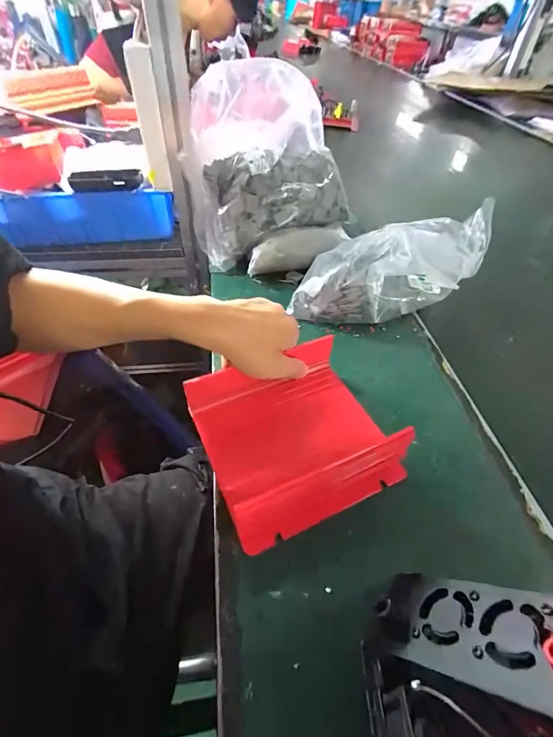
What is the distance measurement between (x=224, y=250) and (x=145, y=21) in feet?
0.929

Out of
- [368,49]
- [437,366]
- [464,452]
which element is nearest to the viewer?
[464,452]

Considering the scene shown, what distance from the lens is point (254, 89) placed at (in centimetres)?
53.3

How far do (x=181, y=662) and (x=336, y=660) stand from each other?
0.682 metres

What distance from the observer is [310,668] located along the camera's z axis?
24.6 centimetres

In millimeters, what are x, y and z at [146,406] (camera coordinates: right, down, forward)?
(-389, 114, 1078)

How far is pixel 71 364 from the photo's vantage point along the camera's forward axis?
102.8 centimetres

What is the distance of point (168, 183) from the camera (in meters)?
0.559

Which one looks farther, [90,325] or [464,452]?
[464,452]

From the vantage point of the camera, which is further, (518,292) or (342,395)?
(518,292)

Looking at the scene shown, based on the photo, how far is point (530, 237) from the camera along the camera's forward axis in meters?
0.968

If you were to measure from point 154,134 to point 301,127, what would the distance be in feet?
0.697

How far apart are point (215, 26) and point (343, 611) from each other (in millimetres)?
1507

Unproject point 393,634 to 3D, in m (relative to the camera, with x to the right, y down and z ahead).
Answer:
(0.080, 0.181, 0.245)

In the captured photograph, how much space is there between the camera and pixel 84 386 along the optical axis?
103.9 centimetres

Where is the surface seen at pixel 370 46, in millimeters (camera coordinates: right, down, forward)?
(553, -1898, 2116)

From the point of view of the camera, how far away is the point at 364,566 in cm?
28.5

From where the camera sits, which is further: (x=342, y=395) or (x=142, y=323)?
(x=342, y=395)

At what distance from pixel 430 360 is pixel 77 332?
0.382 m

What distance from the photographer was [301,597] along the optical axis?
0.894 feet

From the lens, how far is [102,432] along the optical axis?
104.0 cm

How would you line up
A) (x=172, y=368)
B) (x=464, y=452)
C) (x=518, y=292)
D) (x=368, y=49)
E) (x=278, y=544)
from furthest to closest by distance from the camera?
(x=368, y=49), (x=172, y=368), (x=518, y=292), (x=464, y=452), (x=278, y=544)

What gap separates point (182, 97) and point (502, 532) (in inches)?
24.21
